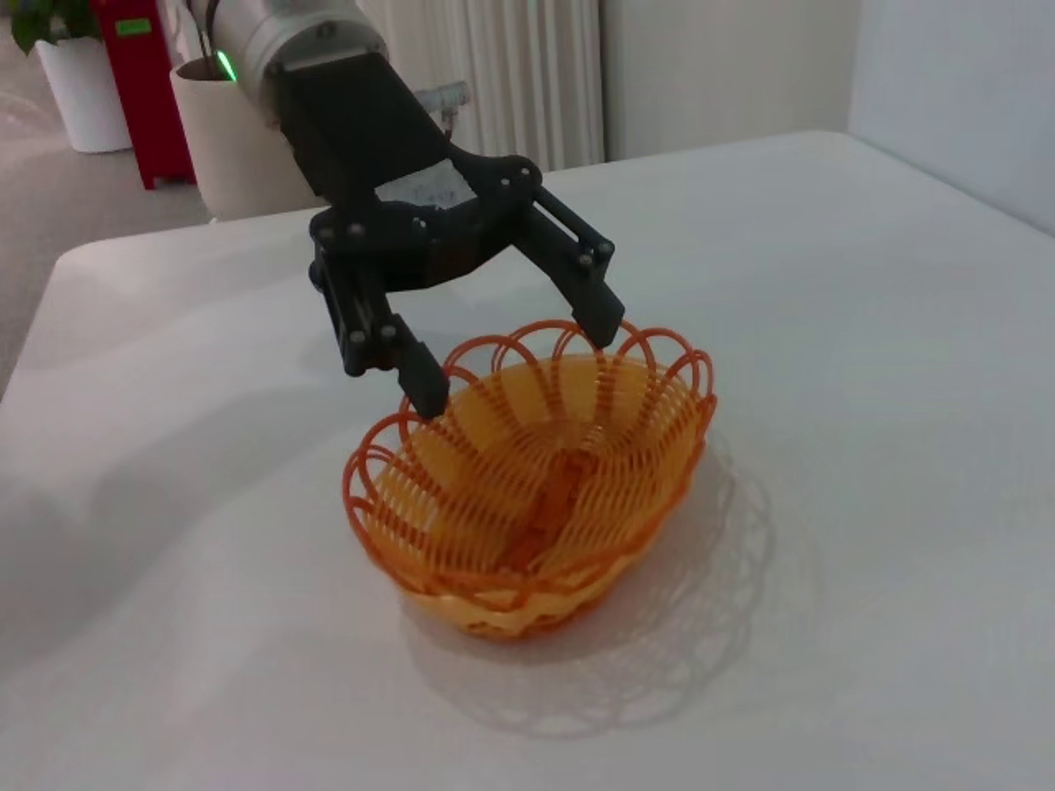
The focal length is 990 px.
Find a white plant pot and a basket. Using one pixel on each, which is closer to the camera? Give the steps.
White plant pot: at (75, 84), depth ≈ 253.9 cm
Basket: at (544, 496), depth ≈ 39.2 cm
Compare the depths: 39.2 < 253.9
Closer to the camera: basket
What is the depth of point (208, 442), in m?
0.464
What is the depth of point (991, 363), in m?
0.471
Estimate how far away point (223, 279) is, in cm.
62.9
